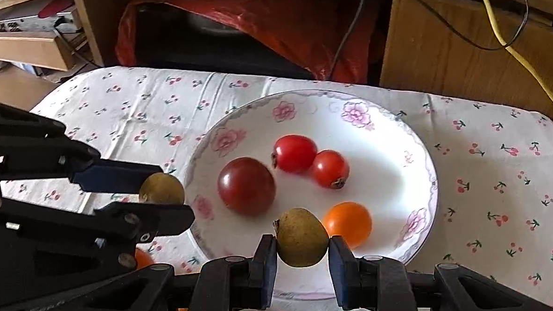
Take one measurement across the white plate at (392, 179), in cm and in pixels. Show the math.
Real size ≈ 18.2 cm
Opposite edges: (186, 172), (436, 178)
Apparent size = √((436 - 186)² + (178 - 172)²) = 250 px
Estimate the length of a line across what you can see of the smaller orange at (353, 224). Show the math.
Real size ≈ 3.1 cm
Opposite edges: (328, 210), (370, 234)
Apparent size = √((370 - 328)² + (234 - 210)²) = 48 px
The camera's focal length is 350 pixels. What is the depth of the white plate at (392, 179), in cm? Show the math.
Depth = focal length · real size / apparent size = 350 · 18.2 / 250 = 25.5 cm
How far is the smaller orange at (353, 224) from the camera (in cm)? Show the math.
Depth = focal length · real size / apparent size = 350 · 3.1 / 48 = 22.6 cm
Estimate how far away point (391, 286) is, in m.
0.08
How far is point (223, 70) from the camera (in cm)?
43.9
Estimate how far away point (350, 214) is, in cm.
21.8
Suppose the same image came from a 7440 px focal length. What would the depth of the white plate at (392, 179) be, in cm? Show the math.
Depth = focal length · real size / apparent size = 7440 · 18.2 / 250 = 541.6 cm
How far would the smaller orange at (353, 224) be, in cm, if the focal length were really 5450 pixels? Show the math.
Depth = focal length · real size / apparent size = 5450 · 3.1 / 48 = 352.0 cm
